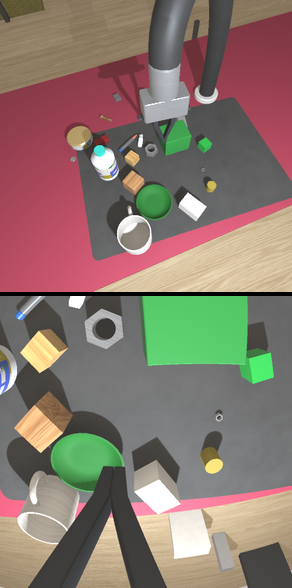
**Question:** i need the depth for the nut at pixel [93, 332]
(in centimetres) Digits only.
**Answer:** 19.5

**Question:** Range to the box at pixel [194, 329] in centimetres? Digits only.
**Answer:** 14.2

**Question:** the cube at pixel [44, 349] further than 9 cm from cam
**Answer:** yes

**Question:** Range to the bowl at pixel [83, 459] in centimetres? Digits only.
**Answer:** 29.8

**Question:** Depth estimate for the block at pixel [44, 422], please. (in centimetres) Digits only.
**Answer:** 21.6

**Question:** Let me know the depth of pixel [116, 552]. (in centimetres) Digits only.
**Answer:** 204.3

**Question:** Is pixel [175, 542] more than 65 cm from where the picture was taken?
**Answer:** yes

